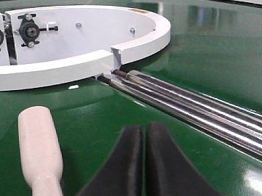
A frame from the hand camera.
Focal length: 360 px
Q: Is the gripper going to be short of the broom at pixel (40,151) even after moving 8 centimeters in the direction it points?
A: yes
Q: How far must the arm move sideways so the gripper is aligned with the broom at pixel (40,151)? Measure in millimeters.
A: I'd say 98 millimeters to the left.
